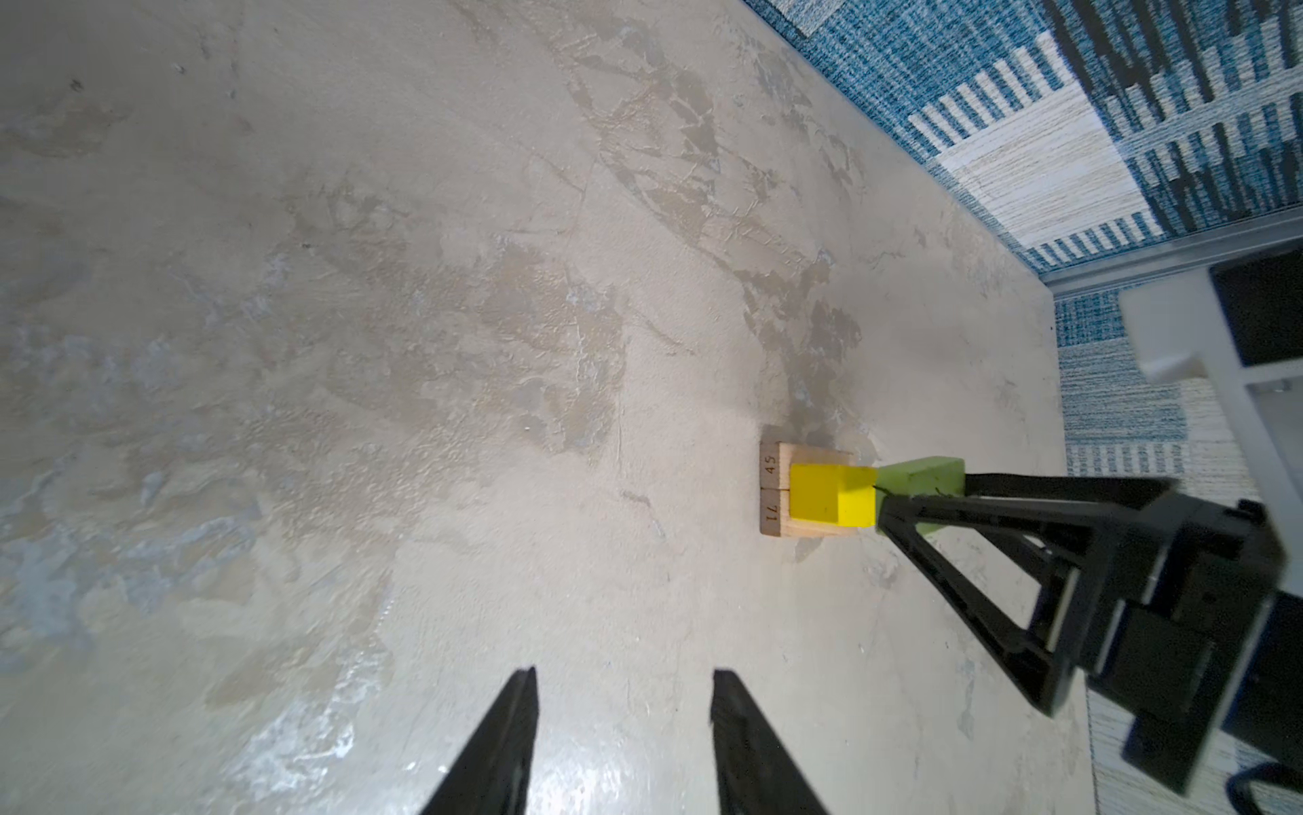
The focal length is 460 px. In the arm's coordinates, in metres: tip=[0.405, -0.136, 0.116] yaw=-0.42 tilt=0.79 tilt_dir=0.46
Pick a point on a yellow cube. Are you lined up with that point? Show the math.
Yellow cube: at (830, 496)
Where the gripper would land if it went straight down: (480, 559)
Error right in the image ≈ 0.171 m
Error up in the image ≈ 0.016 m
Image right, in the arm's axes = (cos(yaw), sin(yaw)) = (cos(-0.42), sin(-0.42)) = (0.913, -0.408)
Image up, in the arm's axes = (-sin(yaw), cos(yaw)) = (0.408, 0.913)
Move = error right · image right + error up · image up = 0.171 · (0.913, -0.408) + 0.016 · (0.408, 0.913) = (0.163, -0.055) m
Target = tip + move = (0.405, -0.136) + (0.163, -0.055) = (0.568, -0.191) m
Distance to move = √(0.163² + (-0.055)²) = 0.172 m
Lined up (within 0.02 m)? 0.172 ≥ 0.02, so no
